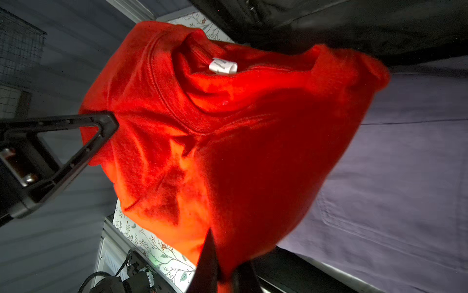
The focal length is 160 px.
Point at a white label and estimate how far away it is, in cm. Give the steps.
Position in the image: (223, 66)
Edge pixels: (210, 63), (237, 69)
Size in the image = √((237 - 210)² + (69 - 63)²) = 28 px
Actual size ≈ 2.8 cm
Depth = focal length × actual size / size in the image = 160 × 2.8 / 28 = 16.0 cm
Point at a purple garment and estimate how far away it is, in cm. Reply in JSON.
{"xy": [384, 225], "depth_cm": 17.7}
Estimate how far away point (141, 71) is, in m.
0.166
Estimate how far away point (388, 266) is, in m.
0.167
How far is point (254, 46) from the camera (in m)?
0.262
